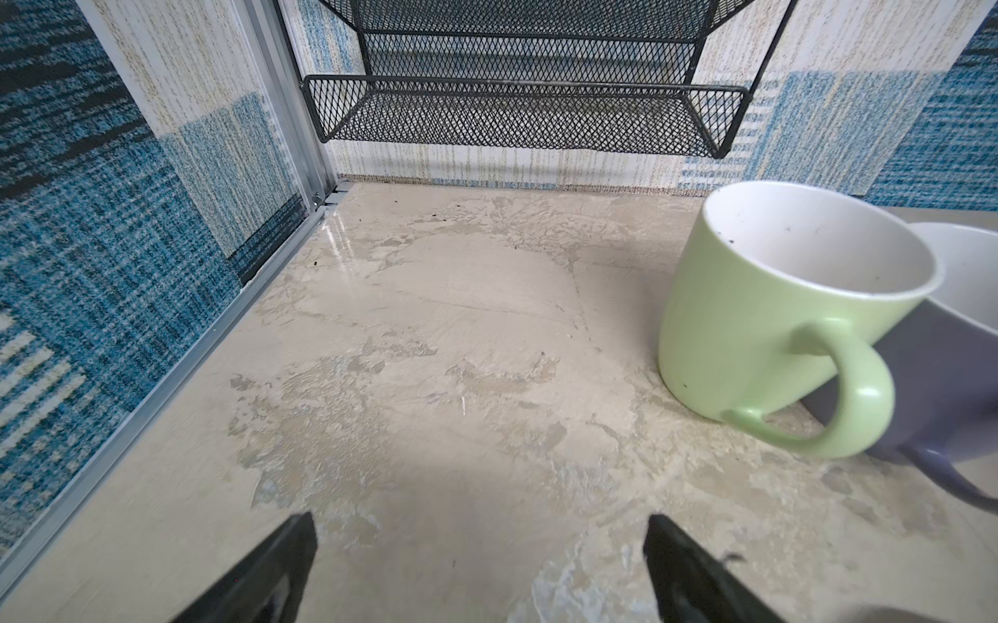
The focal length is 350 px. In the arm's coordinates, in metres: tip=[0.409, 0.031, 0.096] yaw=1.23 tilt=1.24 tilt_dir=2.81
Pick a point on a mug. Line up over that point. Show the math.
Mug: pixel (736, 362)
Spot straight below the gripper: (482, 566)
Offset right in the image ≈ 0.119 m
Offset up in the image ≈ 0.062 m
Image right, in the arm's axes = (cos(yaw), sin(yaw)) = (cos(1.23), sin(1.23)) = (0.334, 0.942)
Image up, in the arm's axes = (-sin(yaw), cos(yaw)) = (-0.942, 0.334)
Move = offset right · image right + offset up · image up = 0.119 · (0.334, 0.942) + 0.062 · (-0.942, 0.334) = (-0.019, 0.133) m
Target = tip + move = (0.409, 0.031) + (-0.019, 0.133) = (0.390, 0.164) m
Length of the move = √((-0.019)² + 0.133²) = 0.134 m
Lined up already (within 0.02 m)? 0.134 ≥ 0.02, so no
